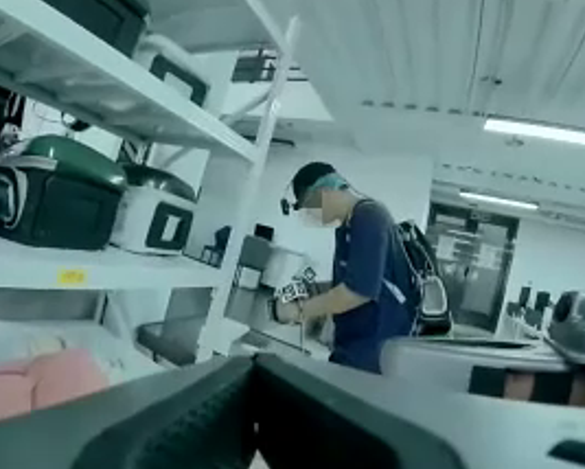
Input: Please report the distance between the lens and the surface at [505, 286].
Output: 538.2 centimetres
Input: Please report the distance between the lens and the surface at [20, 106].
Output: 139.7 centimetres
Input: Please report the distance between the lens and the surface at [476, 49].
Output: 214.7 centimetres
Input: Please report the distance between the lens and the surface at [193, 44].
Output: 117.0 centimetres
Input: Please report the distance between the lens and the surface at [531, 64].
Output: 211.1 centimetres
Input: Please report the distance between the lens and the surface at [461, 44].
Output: 214.7 centimetres
